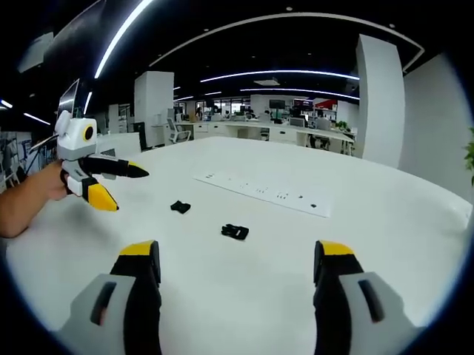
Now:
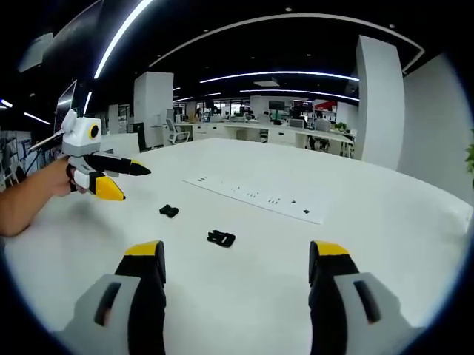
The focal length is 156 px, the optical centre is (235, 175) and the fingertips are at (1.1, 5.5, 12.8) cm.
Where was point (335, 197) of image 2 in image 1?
[338, 193]
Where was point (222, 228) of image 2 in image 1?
[235, 222]
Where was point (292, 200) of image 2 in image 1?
[299, 195]
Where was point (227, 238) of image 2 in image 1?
[241, 231]
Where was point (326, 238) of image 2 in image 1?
[332, 237]
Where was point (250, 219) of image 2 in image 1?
[261, 213]
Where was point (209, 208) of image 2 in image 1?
[220, 203]
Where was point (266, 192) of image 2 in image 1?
[274, 188]
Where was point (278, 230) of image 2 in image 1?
[288, 223]
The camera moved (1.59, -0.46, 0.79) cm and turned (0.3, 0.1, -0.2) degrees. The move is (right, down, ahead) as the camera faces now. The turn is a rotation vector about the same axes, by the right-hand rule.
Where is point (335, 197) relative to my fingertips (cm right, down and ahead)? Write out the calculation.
Same point in image 1: (338, 193)
Lens distortion: too large to triangulate
Depth ≈ 27.1 cm
Right of the camera ≈ 20.3 cm
Down from the camera ≈ 4.6 cm
Offset = (right, down, depth) - fingertips = (20.3, 4.6, 27.1) - (1.1, 5.5, 12.8) = (19.2, -0.9, 14.3) cm
Between the fingers? no
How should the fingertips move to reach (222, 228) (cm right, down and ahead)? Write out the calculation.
Same point in image 1: (235, 222)
Lens distortion: small
Without the rotation = (235, 222) rotated by (-0.3, -0.1, 0.2) degrees = (235, 223)
Shift in x = 235 - 222 = 13 px
Pixels from centre = 235 - 235 = 0 px
Depth = (focal length × move right - pixels from centre × move ahead) / shift = (156 × 1.59 - 0 × 0.79) / 13 = (248.04 - 0) / 13 = 248.04 / 13 = 19.1 cm
Right of the camera ≈ -1.7 cm
Down from the camera ≈ 6.8 cm
Offset = (right, down, depth) - fingertips = (-1.7, 6.8, 19.1) - (1.1, 5.5, 12.8) = (-2.8, 1.3, 6.3) cm
Between the fingers? no
